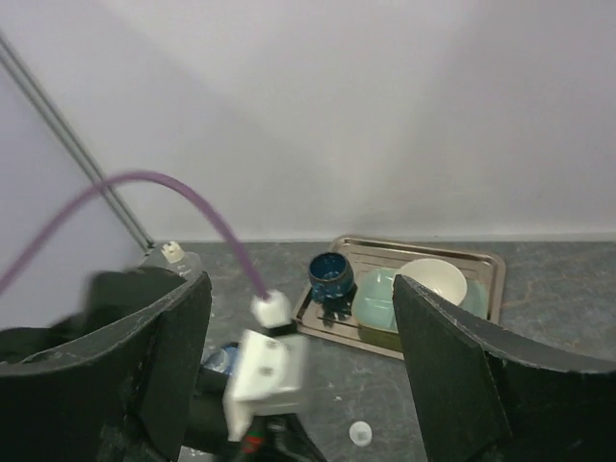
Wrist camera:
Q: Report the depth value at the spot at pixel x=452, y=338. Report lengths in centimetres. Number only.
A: 8.9
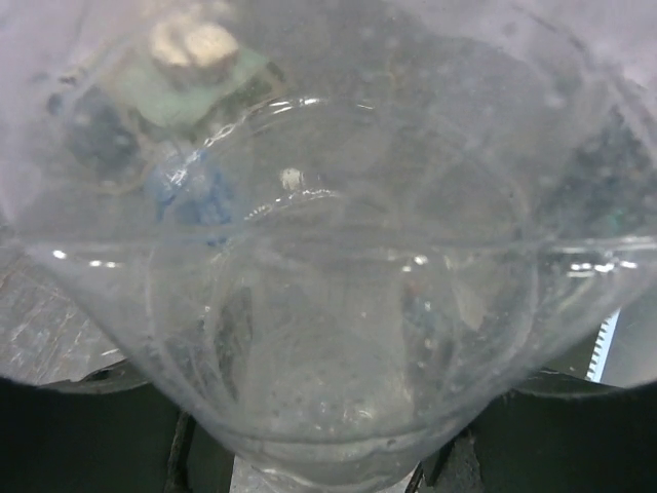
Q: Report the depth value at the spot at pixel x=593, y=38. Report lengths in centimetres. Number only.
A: 64.8
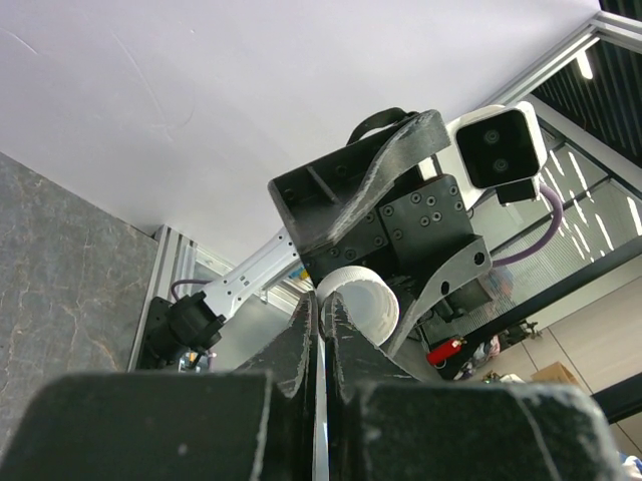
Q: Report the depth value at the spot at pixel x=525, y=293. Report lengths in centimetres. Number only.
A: 365.6
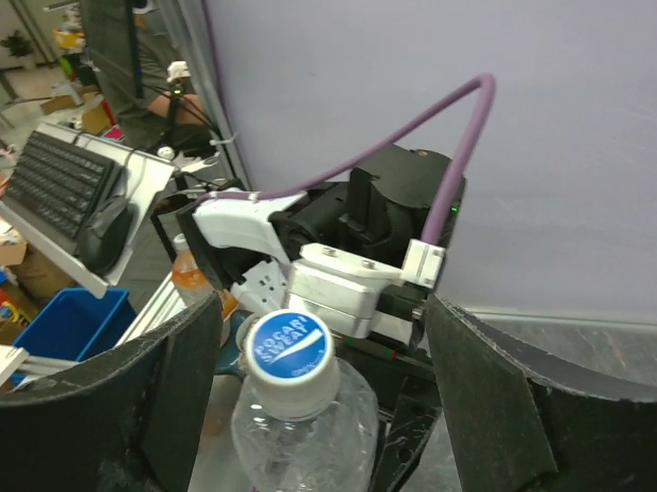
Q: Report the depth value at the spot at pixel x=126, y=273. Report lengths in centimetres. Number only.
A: 243.3
